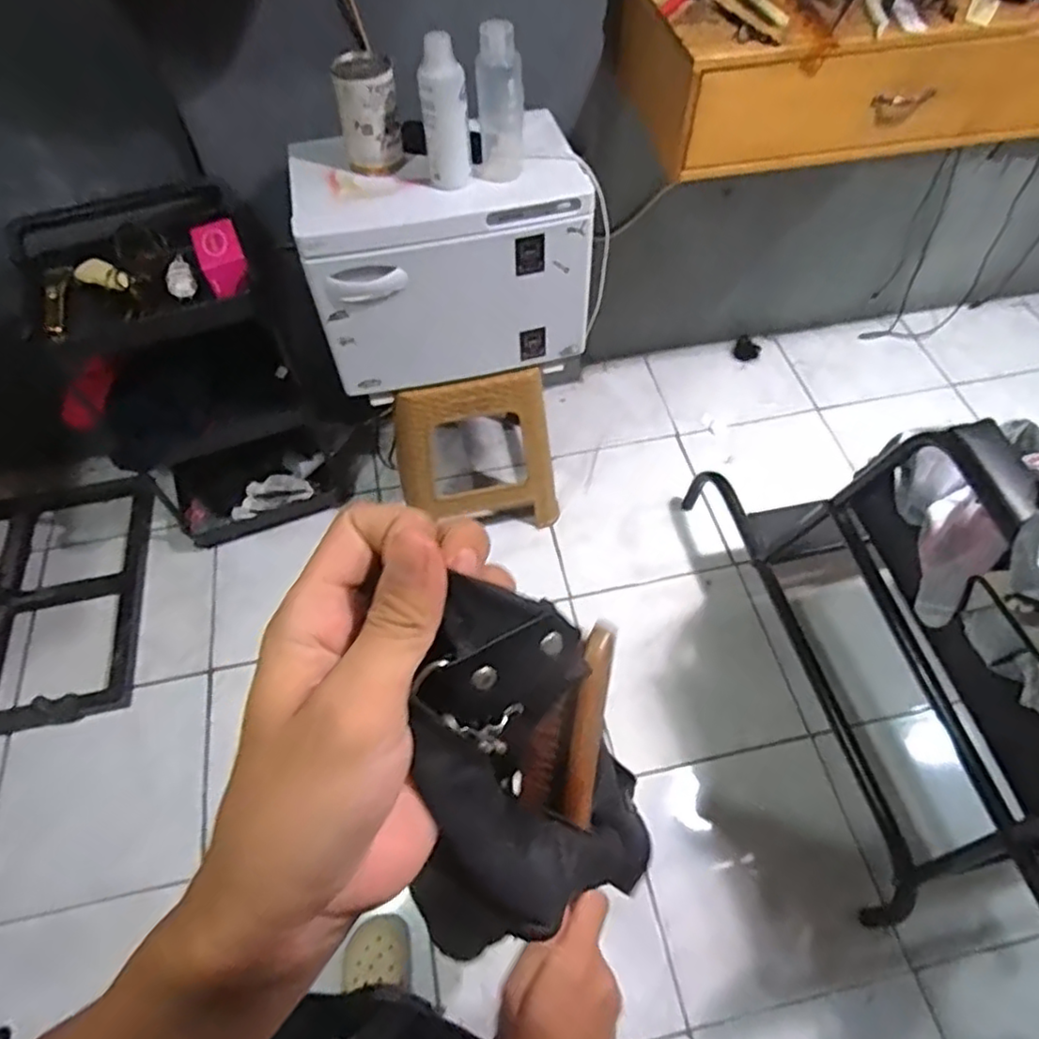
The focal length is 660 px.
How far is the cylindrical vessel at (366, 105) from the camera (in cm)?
101.4
